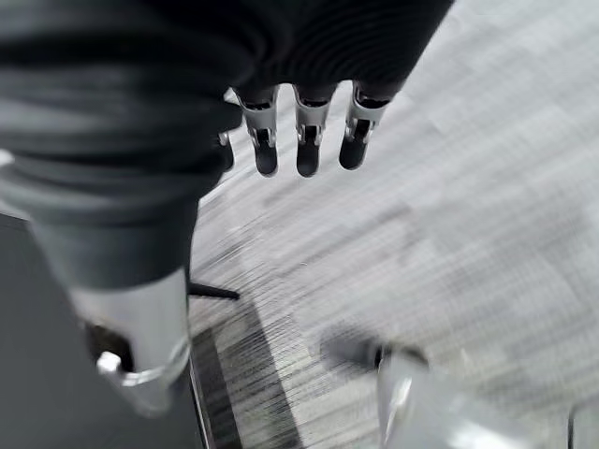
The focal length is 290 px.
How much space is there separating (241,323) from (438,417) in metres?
0.554

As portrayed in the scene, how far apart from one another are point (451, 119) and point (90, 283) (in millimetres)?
773

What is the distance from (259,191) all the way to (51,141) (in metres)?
0.814

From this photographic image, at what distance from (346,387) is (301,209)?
0.424 m

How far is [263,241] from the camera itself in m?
0.796

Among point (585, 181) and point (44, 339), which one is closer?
point (44, 339)

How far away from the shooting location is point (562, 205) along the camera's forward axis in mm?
527

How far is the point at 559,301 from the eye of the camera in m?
0.493

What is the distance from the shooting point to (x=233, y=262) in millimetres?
830

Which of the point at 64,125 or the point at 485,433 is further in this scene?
the point at 485,433

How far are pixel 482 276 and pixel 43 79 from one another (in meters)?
0.656

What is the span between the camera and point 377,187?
690mm

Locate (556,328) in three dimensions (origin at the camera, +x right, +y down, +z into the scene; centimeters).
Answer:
(44.6, 14.7, 48.5)

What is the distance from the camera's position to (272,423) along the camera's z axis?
2.151 ft

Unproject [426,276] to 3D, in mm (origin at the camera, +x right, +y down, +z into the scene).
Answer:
(283, 74, 594)

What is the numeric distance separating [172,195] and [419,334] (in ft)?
2.012

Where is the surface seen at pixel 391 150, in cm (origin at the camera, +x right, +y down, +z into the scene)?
(25.2, -21.1, 70.0)

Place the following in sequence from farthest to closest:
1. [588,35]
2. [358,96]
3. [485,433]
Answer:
1. [588,35]
2. [485,433]
3. [358,96]

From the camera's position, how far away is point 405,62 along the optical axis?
0.082 metres

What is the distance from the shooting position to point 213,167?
7.0 cm

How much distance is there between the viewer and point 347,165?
0.182m

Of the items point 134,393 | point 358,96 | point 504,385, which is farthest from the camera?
point 504,385

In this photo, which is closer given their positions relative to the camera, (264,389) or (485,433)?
(485,433)
